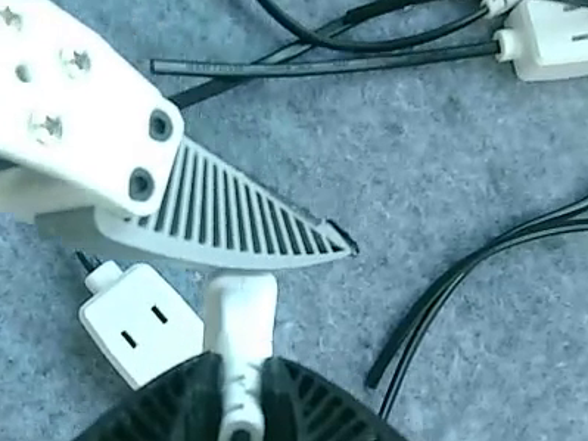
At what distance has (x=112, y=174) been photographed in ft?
0.372

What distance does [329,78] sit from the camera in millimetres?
250

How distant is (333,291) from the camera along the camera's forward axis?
237 mm

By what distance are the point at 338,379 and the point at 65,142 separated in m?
0.153

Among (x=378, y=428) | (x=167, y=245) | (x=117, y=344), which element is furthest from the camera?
(x=117, y=344)

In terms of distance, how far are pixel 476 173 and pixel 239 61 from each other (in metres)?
0.098

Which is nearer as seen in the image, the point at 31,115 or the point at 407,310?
the point at 31,115

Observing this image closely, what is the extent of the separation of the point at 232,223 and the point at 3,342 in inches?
4.96

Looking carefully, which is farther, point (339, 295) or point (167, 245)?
point (339, 295)

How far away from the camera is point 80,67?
0.356 feet

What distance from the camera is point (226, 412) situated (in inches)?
4.48

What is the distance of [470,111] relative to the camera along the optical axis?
255mm

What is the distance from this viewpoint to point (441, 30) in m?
0.253

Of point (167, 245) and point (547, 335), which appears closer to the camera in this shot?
point (167, 245)

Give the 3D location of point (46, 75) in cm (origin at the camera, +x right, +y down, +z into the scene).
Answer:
(-3.8, -2.2, 10.4)

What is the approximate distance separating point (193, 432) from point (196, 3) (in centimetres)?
18.2

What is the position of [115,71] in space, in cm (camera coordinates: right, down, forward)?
(-3.0, -2.5, 11.4)

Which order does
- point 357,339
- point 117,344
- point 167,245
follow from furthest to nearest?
point 357,339, point 117,344, point 167,245

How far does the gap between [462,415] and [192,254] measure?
148 mm

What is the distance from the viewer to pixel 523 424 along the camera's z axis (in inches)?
9.37

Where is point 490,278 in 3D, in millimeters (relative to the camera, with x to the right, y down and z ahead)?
(72, 21, 246)

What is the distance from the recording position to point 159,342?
0.689 feet

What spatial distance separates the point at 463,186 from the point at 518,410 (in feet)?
0.274
